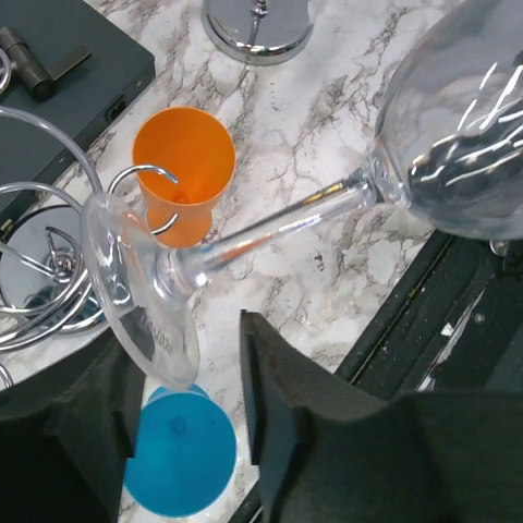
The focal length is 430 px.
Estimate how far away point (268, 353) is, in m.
0.10
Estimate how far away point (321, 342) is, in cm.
48.9
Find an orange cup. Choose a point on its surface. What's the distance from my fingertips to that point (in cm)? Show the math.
Where the fingertips would meet: pixel (193, 321), depth ≈ 14.9 cm
Orange cup: pixel (183, 141), depth ≈ 38.3 cm
Forward = object depth - fingertip depth = 38.3 - 14.9 = 23.4 cm
Right of the fingertips ≈ -2.0 cm
Down from the fingertips ≈ -13.2 cm
Straight-line distance = sqrt(forward^2 + right^2 + down^2) = sqrt(23.4^2 + (-2.0)^2 + (-13.2)^2) = 26.9 cm
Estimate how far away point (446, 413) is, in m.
0.03
